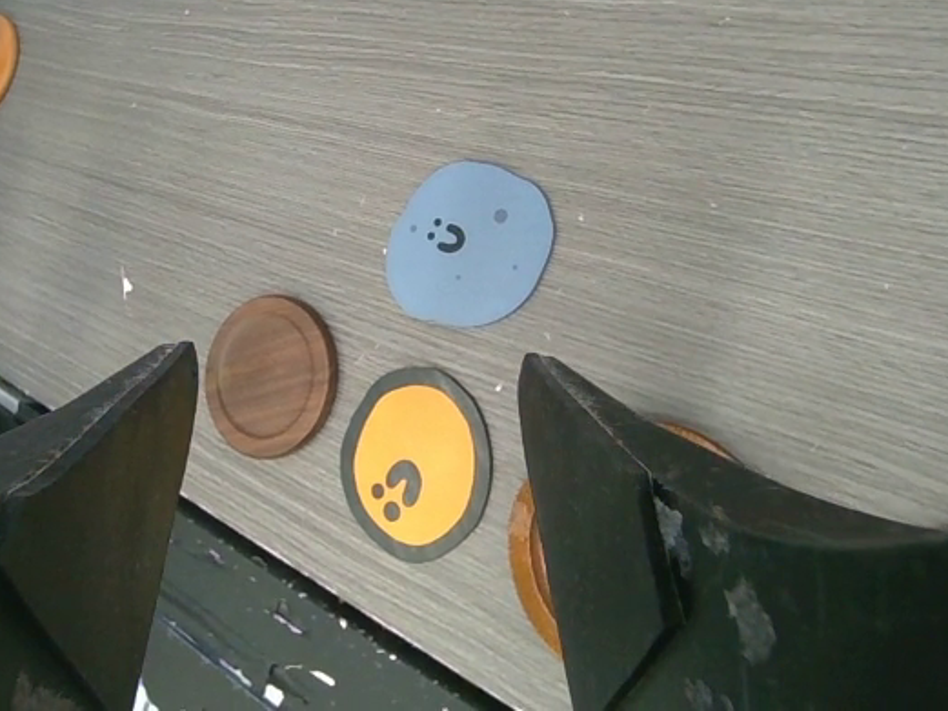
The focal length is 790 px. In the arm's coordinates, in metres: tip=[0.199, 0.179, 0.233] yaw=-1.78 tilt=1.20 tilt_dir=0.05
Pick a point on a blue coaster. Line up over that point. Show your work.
Blue coaster: pixel (472, 239)
Spot straight below the gripper: (648, 422)
Error right in the image ~ -0.075 m
Error up in the image ~ 0.089 m
Image right, in the arm's axes = (cos(yaw), sin(yaw)) = (cos(-1.78), sin(-1.78)) = (-0.208, -0.978)
Image up, in the arm's axes = (-sin(yaw), cos(yaw)) = (0.978, -0.208)
Move = error right * image right + error up * image up = -0.075 * (-0.208, -0.978) + 0.089 * (0.978, -0.208) = (0.103, 0.055) m
New position = tip + move = (0.199, 0.179) + (0.103, 0.055) = (0.302, 0.234) m
Distance to move = sqrt(0.103**2 + 0.055**2) = 0.117 m
Lined up before moving (within 0.02 m)? 0.117 >= 0.02, so no
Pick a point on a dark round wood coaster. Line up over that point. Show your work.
Dark round wood coaster: pixel (273, 348)
Spot straight below the gripper: (648, 422)
Error right in the image ~ -0.195 m
Error up in the image ~ 0.044 m
Image right, in the arm's axes = (cos(yaw), sin(yaw)) = (cos(-1.78), sin(-1.78)) = (-0.208, -0.978)
Image up, in the arm's axes = (-sin(yaw), cos(yaw)) = (0.978, -0.208)
Move = error right * image right + error up * image up = -0.195 * (-0.208, -0.978) + 0.044 * (0.978, -0.208) = (0.084, 0.182) m
New position = tip + move = (0.199, 0.179) + (0.084, 0.182) = (0.283, 0.361) m
Distance to move = sqrt(0.084**2 + 0.182**2) = 0.200 m
Lined up before moving (within 0.02 m)? 0.200 >= 0.02, so no
